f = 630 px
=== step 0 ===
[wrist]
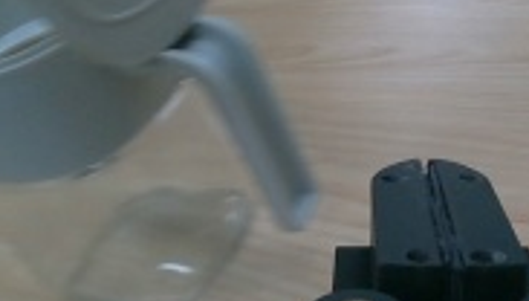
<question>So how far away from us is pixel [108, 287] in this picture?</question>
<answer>Roughly 24.9 cm.</answer>
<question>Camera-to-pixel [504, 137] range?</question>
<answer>Roughly 24.3 cm.</answer>
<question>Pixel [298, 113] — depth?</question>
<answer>Roughly 30.6 cm.</answer>
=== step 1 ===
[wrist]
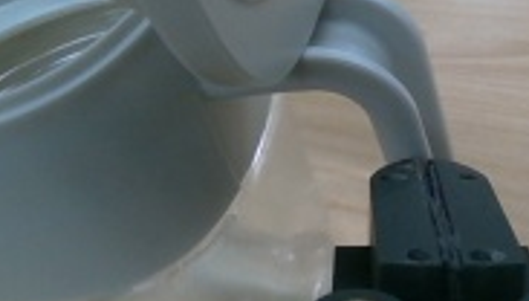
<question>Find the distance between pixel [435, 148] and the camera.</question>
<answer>Roughly 12.5 cm.</answer>
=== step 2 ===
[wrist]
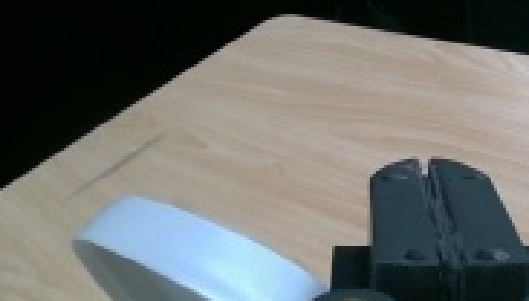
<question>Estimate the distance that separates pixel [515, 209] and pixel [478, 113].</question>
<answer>Roughly 10.2 cm.</answer>
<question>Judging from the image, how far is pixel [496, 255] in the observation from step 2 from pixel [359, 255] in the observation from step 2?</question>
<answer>Roughly 2.2 cm.</answer>
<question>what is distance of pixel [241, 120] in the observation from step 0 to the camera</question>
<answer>Roughly 18.8 cm.</answer>
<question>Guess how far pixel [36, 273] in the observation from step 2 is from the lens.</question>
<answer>Roughly 42.7 cm.</answer>
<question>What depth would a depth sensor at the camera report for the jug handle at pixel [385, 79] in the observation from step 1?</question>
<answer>Roughly 10.2 cm.</answer>
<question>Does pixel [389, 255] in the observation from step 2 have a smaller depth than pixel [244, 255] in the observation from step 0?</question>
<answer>Yes.</answer>
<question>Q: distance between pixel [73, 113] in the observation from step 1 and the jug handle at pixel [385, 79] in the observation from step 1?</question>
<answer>Roughly 4.8 cm.</answer>
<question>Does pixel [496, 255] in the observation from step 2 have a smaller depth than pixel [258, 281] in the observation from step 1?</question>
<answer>Yes.</answer>
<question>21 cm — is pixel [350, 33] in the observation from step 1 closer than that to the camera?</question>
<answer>Yes.</answer>
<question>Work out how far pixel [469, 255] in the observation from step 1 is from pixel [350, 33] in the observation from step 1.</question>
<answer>Roughly 4.8 cm.</answer>
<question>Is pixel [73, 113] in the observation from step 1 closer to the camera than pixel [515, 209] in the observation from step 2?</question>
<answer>Yes.</answer>
